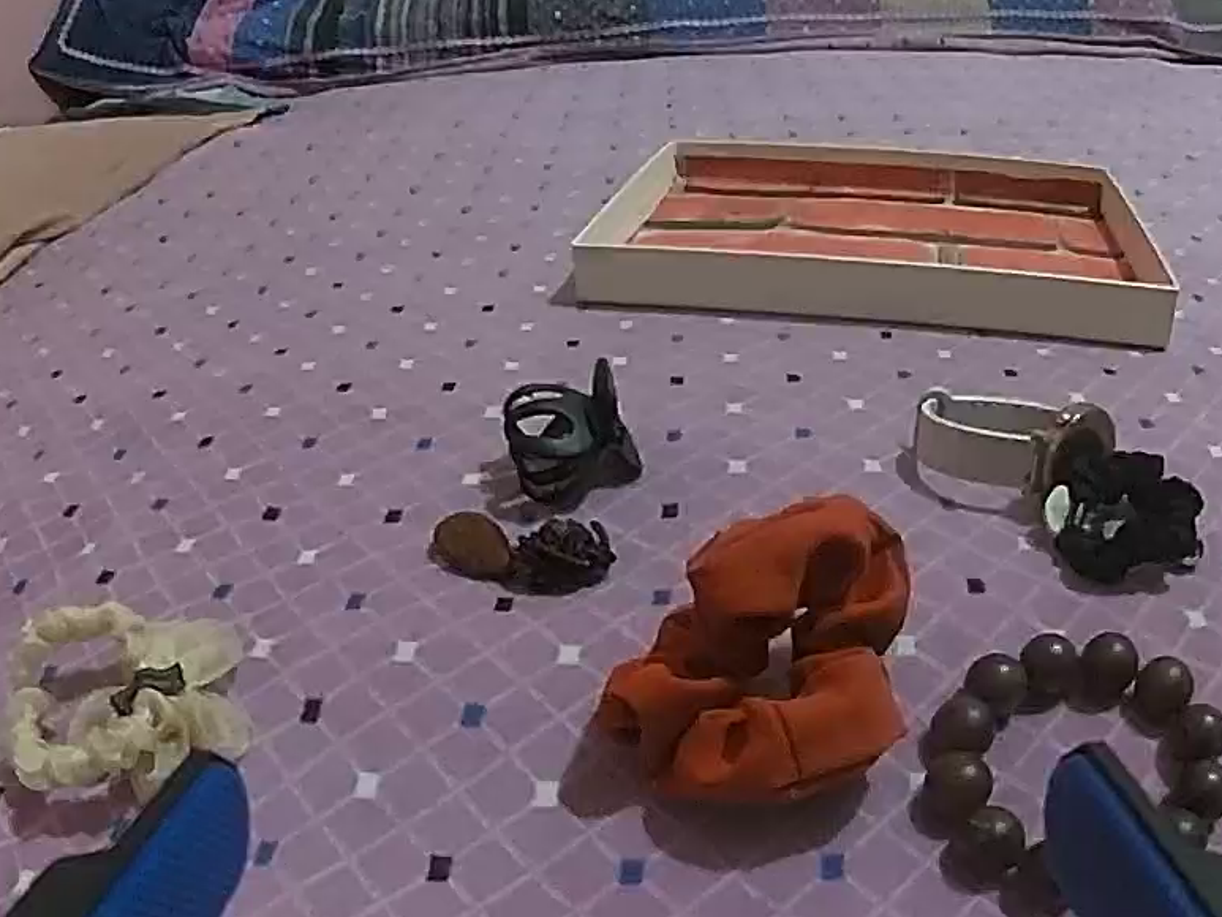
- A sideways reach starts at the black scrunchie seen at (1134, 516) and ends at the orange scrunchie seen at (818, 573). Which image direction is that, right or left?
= left
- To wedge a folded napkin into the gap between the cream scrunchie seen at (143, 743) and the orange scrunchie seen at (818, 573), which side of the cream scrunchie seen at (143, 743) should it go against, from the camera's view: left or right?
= right
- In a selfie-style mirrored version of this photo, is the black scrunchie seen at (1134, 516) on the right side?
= no
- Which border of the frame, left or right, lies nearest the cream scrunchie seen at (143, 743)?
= left
